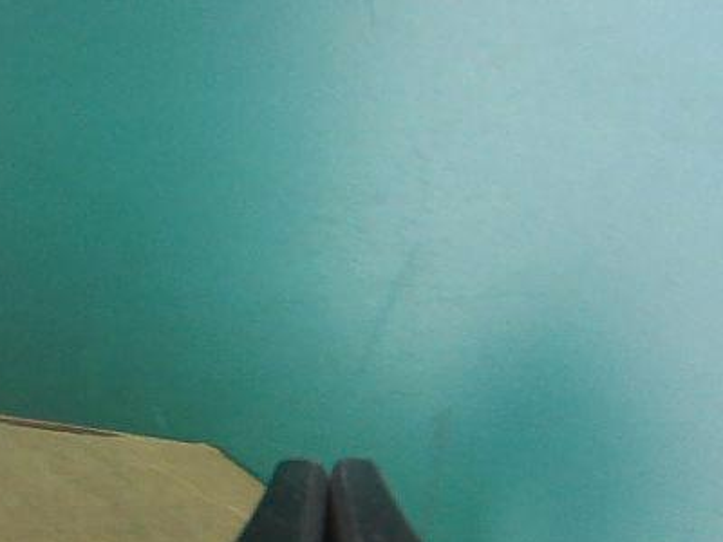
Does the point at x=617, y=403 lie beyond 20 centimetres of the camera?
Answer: Yep
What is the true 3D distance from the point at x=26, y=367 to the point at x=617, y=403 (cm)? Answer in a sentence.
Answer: It's about 20.0 centimetres.
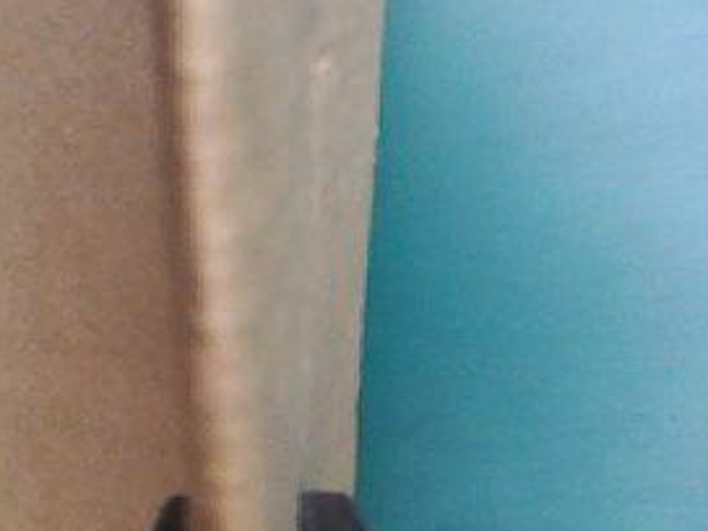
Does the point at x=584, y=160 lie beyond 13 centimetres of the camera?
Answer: Yep
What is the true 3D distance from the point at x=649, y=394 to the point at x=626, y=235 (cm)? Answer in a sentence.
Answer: It's about 2.6 centimetres.
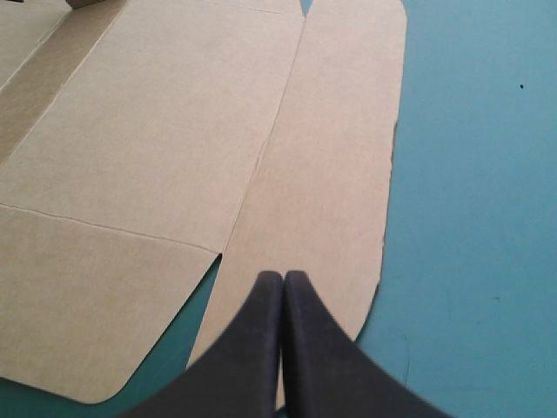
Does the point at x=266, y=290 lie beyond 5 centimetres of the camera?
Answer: Yep
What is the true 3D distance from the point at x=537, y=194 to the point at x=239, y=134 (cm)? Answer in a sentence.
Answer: It's about 20.2 centimetres.
